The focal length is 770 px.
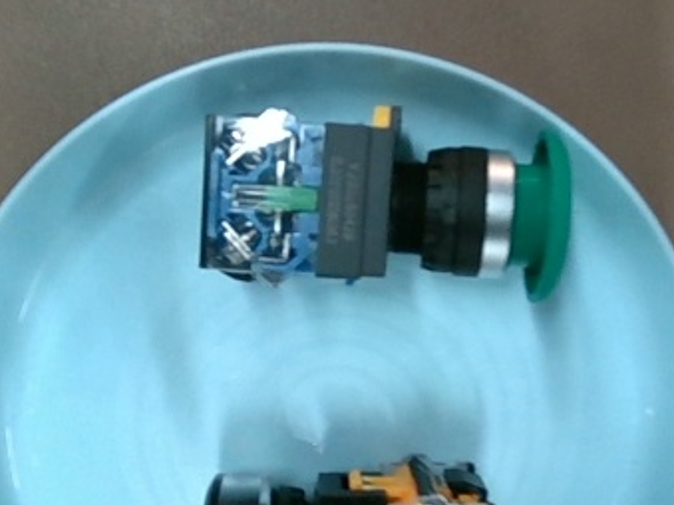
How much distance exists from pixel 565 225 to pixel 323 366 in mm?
72

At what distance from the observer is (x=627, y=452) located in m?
0.194

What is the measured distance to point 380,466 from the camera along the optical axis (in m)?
0.198

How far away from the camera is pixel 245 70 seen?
0.580ft

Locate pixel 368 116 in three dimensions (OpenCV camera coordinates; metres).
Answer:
(0.008, -0.032, 0.185)

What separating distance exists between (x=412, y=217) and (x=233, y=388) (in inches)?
2.65

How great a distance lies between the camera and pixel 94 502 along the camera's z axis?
0.201 m

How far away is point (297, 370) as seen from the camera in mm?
198

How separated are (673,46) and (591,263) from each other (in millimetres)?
59

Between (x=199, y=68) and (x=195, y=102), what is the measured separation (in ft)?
0.036

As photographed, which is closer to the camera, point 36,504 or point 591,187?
point 591,187

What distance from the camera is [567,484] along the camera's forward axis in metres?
0.198

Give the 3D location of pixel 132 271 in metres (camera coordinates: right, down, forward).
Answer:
(-0.050, 0.005, 0.195)

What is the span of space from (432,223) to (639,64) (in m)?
0.074

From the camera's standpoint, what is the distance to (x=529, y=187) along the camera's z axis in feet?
0.546

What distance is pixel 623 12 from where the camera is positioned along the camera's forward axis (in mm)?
191

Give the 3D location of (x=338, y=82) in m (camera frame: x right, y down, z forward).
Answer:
(0.001, -0.039, 0.181)

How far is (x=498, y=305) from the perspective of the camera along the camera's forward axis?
0.636 feet

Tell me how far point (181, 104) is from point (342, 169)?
4.4cm
